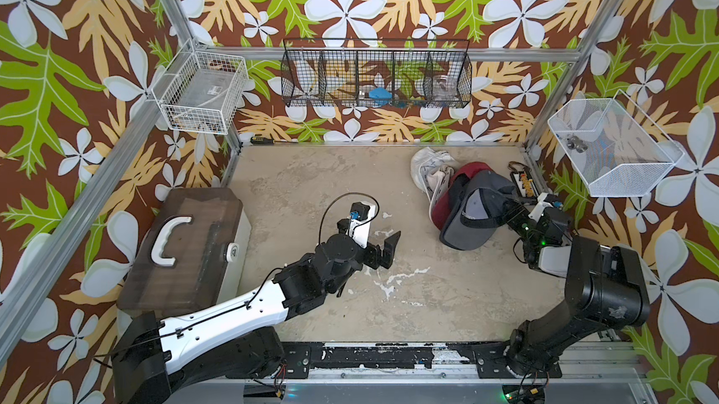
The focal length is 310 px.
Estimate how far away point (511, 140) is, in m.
1.274
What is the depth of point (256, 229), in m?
0.994
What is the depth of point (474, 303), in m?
0.854
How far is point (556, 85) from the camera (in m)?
1.057
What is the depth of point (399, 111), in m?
1.159
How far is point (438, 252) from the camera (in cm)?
94.7
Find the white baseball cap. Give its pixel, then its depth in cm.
(430, 167), 113.7 cm
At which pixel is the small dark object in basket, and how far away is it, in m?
(573, 141), 0.865 m
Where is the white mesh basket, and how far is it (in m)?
(615, 148), 0.833 m
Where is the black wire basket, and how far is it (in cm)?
(341, 72), 98.9 cm
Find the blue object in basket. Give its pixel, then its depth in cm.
(379, 95), 96.7 cm
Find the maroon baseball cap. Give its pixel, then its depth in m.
(443, 203), 0.942 m
